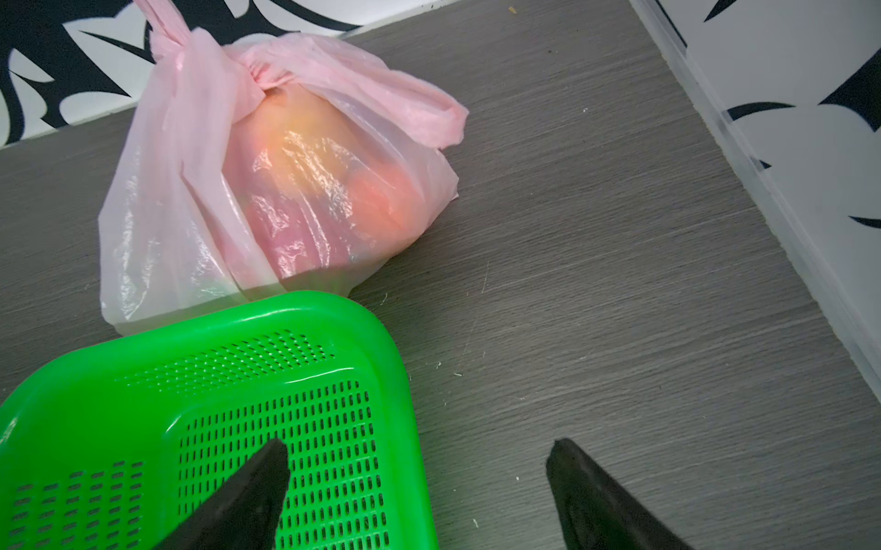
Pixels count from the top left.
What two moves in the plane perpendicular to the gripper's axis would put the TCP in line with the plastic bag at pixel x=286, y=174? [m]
In the tool frame, pointing the fingers straight at the plastic bag at pixel x=286, y=174 calls for a shift of 0.092 m to the left and 0.054 m up.
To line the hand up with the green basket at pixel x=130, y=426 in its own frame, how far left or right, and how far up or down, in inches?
Move the gripper 9.1 in to the left and 4.5 in down.
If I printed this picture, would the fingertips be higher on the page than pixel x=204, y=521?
Yes.
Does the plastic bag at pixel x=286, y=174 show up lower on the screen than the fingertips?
No.
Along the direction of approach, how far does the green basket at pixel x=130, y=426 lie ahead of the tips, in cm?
Still 9.9 cm.
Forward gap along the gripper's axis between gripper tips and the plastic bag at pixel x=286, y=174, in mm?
About 140 mm, forward only.
